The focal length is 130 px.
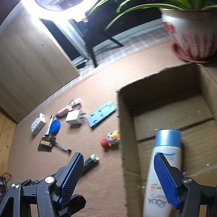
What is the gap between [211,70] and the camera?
222 millimetres

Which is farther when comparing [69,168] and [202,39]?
[202,39]

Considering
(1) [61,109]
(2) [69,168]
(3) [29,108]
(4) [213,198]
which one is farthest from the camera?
(3) [29,108]

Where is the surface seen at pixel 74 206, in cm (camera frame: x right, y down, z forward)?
(-3.7, 9.7, 9.6)

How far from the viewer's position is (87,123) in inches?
13.02

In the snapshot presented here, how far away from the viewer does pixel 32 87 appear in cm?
54.2

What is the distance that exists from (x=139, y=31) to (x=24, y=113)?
75.5 cm

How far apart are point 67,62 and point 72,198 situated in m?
0.490

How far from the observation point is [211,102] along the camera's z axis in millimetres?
171

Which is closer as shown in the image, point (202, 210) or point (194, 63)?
point (202, 210)

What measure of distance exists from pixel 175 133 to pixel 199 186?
0.126m

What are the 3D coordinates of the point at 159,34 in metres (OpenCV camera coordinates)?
(0.196, -0.302, 0.417)

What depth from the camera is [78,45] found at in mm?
511

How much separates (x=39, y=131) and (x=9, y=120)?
451mm

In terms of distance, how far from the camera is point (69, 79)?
0.530 metres

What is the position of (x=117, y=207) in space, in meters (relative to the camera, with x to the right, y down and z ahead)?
(0.013, 0.174, 0.176)

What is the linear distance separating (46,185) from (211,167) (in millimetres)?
214

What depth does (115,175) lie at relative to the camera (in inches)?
8.47

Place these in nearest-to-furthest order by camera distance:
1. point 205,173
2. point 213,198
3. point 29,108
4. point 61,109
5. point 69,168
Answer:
1. point 213,198
2. point 69,168
3. point 205,173
4. point 61,109
5. point 29,108

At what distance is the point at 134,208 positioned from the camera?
0.127 m

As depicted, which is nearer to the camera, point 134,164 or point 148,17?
point 134,164

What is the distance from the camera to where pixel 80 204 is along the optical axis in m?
0.101

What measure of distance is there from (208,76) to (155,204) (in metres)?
0.216
